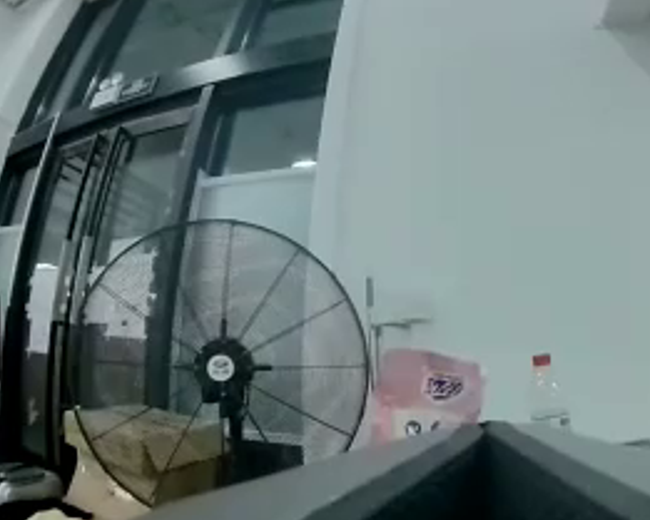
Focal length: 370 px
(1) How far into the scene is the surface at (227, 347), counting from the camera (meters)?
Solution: 1.001
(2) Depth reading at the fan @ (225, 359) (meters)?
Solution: 0.964
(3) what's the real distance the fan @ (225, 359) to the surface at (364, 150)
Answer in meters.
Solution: 0.818
